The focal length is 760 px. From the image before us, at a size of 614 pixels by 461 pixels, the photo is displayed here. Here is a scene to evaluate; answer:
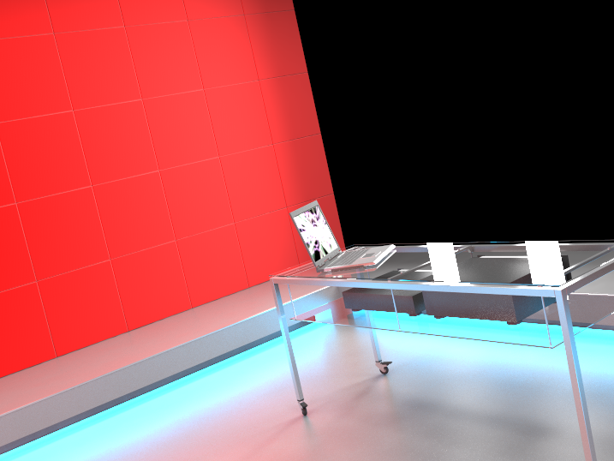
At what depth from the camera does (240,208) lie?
5652 millimetres

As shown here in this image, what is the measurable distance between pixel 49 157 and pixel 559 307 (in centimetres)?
350

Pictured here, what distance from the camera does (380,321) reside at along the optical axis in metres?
3.13

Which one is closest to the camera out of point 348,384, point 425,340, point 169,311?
point 348,384

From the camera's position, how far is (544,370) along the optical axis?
11.5ft

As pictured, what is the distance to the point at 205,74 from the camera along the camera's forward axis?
550 cm

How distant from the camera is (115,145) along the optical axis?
5.06 metres

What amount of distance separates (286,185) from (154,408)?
2283 millimetres

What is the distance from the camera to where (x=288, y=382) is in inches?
163

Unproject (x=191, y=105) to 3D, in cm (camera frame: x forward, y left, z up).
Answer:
(542, 83, 89)

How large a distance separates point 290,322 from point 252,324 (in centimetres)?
30

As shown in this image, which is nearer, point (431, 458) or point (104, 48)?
point (431, 458)

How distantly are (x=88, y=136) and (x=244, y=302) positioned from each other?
4.96 ft

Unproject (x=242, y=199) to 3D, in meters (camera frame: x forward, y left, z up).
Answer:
(5.67, 0.48, 0.23)

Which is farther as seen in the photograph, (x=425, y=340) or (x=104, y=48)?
(x=104, y=48)

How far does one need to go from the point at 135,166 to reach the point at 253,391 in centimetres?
187

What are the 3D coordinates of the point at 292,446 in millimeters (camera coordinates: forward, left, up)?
(3291, 63, -928)

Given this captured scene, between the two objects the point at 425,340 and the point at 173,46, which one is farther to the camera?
the point at 173,46

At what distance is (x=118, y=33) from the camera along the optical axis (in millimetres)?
5093

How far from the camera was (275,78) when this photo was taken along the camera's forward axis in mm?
5881

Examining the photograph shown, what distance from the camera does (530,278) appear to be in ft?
8.08

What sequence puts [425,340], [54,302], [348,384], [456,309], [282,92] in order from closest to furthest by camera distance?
[456,309] → [348,384] → [425,340] → [54,302] → [282,92]

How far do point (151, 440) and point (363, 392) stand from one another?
41.9 inches
